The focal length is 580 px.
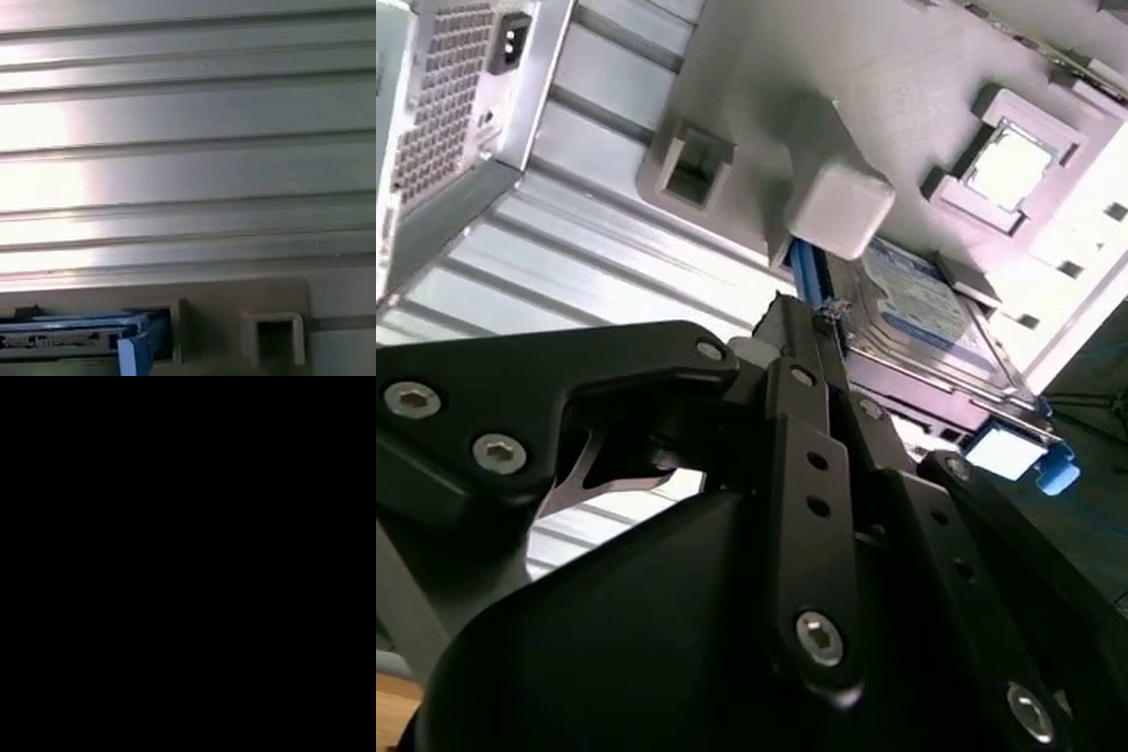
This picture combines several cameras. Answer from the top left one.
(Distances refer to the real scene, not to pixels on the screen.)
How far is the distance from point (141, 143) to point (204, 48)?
74mm

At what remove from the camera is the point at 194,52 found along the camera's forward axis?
387 millimetres

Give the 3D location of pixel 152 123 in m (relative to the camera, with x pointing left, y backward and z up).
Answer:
(0.023, -0.382, 0.041)

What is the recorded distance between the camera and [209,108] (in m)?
0.381

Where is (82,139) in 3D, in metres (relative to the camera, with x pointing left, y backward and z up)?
(0.068, -0.382, 0.031)

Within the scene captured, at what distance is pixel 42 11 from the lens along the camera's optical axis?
0.396 m

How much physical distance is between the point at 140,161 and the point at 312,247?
0.124 meters

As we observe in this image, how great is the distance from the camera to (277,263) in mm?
364

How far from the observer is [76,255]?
37.1 cm

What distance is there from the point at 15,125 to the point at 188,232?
133mm

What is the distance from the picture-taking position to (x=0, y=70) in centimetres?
39.2

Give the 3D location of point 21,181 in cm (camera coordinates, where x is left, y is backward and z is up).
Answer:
(10.9, -38.0, 0.4)

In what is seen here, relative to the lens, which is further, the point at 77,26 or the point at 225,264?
the point at 77,26

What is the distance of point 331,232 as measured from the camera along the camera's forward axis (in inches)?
14.41

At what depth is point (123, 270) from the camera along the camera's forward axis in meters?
0.368

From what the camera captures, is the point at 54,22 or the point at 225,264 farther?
the point at 54,22

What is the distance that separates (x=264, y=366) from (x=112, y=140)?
0.570 feet

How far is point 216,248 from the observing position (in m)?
0.368

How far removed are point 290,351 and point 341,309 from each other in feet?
0.141

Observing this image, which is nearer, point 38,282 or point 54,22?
point 38,282

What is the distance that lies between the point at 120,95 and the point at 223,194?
0.307 ft
